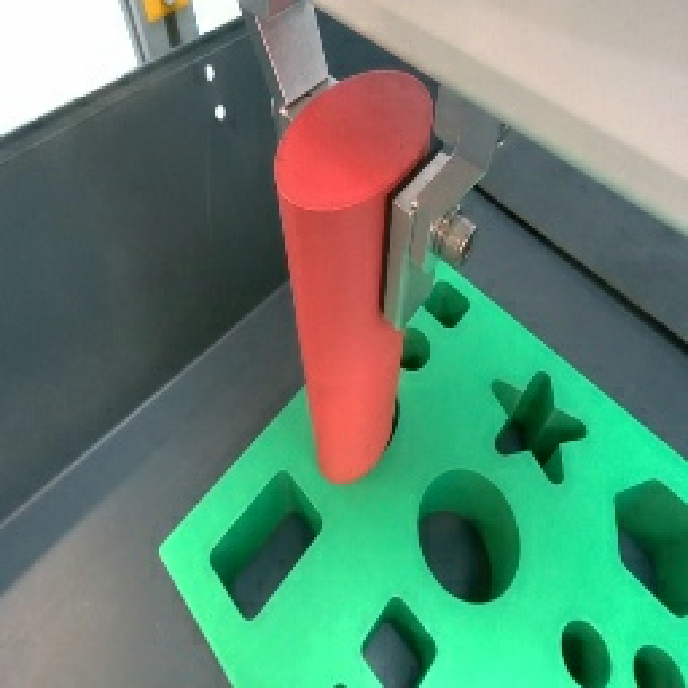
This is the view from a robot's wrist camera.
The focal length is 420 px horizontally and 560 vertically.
Question: Would you say the point at x=76, y=630 sits under 50 cm away from the camera?
Answer: yes

Question: What's the distance between the point at x=202, y=471 and the point at x=22, y=159 in centimeters?
Answer: 16.7 cm

Question: Give me the depth of the point at x=95, y=514. Measure in centimeters.
Answer: 26.8 cm

Question: Is the point at x=151, y=122 in excess of 10 cm from the lens?
Answer: yes

Question: Distance from camera: which is greater, the point at x=202, y=471 or the point at x=22, y=159?
Answer: the point at x=202, y=471

